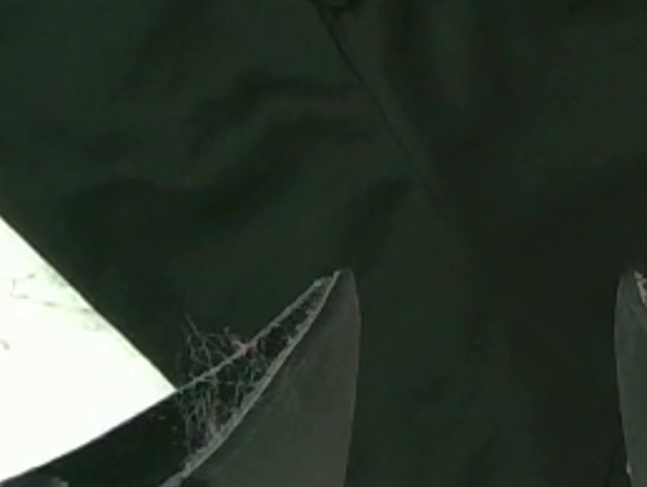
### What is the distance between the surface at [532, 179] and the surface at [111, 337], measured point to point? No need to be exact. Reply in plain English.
Estimated: 14 cm.

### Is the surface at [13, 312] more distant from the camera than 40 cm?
no

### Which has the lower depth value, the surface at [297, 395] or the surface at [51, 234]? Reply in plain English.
The surface at [297, 395] is nearer the lens.

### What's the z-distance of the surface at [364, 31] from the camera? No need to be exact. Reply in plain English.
About 29 cm.

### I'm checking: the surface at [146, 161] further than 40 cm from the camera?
no

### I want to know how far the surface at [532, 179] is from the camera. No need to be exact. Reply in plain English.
The surface at [532, 179] sits about 31 cm away.

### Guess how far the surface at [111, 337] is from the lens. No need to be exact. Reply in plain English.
It's 30 cm away.

